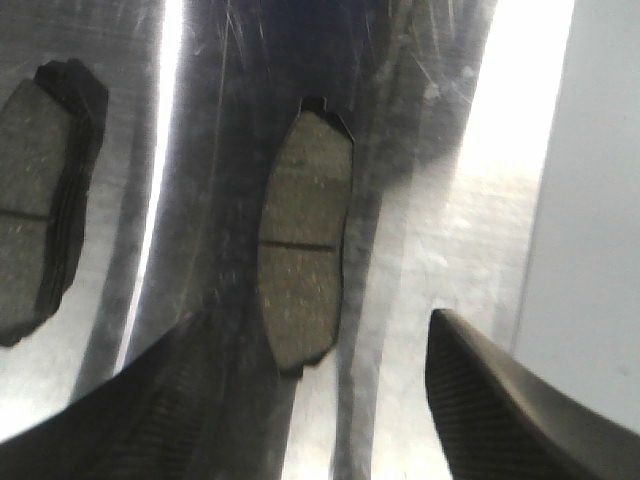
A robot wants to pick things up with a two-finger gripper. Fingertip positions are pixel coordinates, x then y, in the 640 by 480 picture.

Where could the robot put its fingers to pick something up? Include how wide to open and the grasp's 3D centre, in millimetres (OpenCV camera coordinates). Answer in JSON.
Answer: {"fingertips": [[239, 257], [364, 259]], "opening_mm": 54, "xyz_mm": [-8, 14, 214]}

